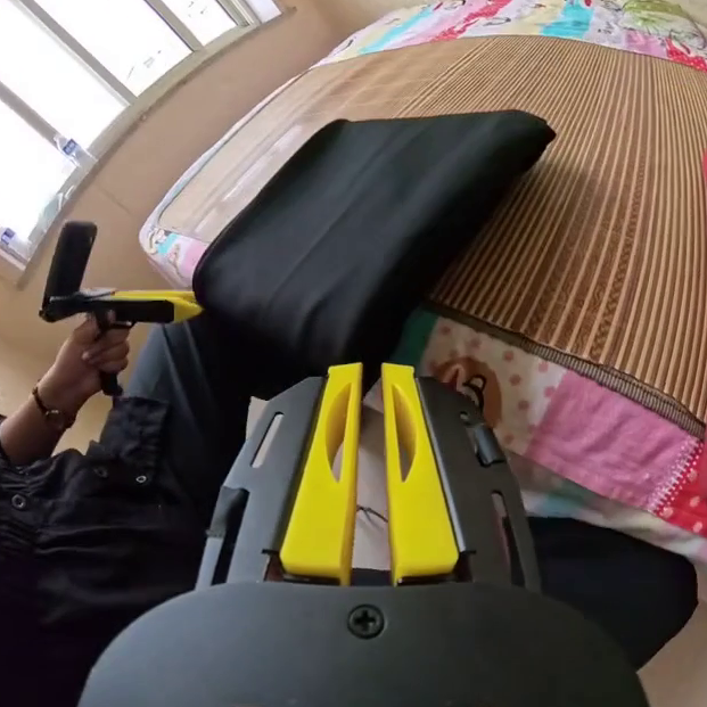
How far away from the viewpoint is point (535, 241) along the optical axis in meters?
0.25

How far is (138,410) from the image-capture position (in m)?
0.39

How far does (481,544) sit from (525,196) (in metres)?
0.33

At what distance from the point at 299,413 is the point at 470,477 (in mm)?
52

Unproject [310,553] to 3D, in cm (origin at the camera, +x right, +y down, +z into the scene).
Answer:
(-0.9, 4.1, 5.8)

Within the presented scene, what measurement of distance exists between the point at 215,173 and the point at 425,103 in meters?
0.57

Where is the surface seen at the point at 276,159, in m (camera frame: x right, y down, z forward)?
(-0.160, -0.398, 0.583)

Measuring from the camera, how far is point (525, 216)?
10.41 inches

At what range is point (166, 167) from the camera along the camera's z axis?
1127 millimetres

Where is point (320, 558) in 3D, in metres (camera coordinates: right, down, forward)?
(-0.007, 0.042, 0.057)

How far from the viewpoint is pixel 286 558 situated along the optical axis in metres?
0.06

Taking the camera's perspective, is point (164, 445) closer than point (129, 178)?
Yes

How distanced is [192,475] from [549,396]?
1.319 ft

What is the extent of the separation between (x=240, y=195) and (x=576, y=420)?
0.65m

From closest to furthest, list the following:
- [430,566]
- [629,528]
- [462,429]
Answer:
[430,566] < [462,429] < [629,528]

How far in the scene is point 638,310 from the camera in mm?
179

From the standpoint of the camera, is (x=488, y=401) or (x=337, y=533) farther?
(x=488, y=401)

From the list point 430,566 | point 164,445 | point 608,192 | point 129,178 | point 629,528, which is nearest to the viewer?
point 430,566

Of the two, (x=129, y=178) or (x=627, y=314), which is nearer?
(x=627, y=314)

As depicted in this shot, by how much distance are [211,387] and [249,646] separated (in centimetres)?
43.5

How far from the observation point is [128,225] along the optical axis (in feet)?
3.68

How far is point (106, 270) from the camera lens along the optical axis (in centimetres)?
112.8

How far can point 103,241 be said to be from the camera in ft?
3.54
